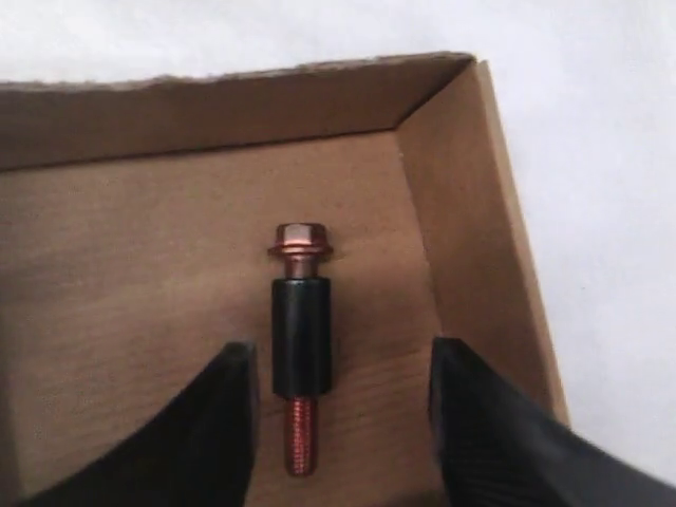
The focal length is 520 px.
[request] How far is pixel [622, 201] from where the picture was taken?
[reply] Pixel [622, 201] is at a depth of 0.215 m.
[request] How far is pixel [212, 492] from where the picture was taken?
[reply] Pixel [212, 492] is at a depth of 0.080 m.
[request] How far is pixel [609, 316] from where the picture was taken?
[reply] Pixel [609, 316] is at a depth of 0.207 m.
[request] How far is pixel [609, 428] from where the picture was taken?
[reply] Pixel [609, 428] is at a depth of 0.201 m.
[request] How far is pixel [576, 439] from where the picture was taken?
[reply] Pixel [576, 439] is at a depth of 0.076 m.
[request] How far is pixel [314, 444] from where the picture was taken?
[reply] Pixel [314, 444] is at a depth of 0.158 m.
